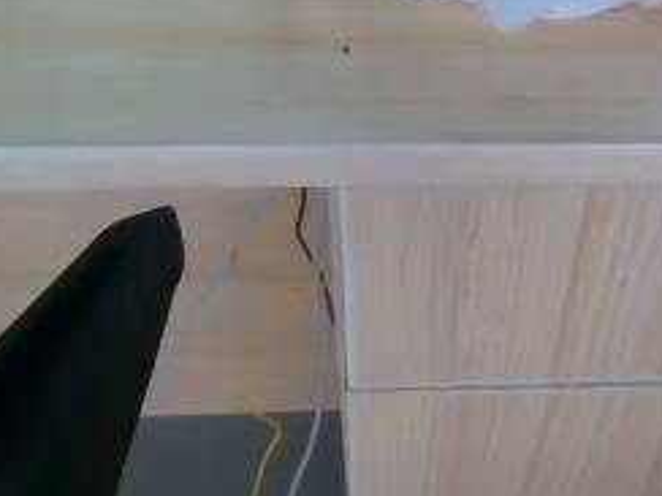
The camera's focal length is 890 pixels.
Would the point at (x=492, y=437) be more than 39 in from the camera in this shot? Return a boolean.
False

100 in — is the point at (x=291, y=302) closer than that to the camera? Return a boolean.
True

Depth difference? the point at (x=204, y=12) vs. the point at (x=625, y=109).
Approximately 1.8 in.

Tell me the distance between the camera and the point at (x=169, y=163).
Approximately 11.8 in.

the depth at the point at (x=359, y=123)?
Approximately 12.0 in.

how far away is the point at (x=373, y=345) from the camera in this shot
Approximately 15.0 in.

Measure the point at (x=492, y=437) to the point at (x=169, y=163), straight line.
Approximately 8.4 in.

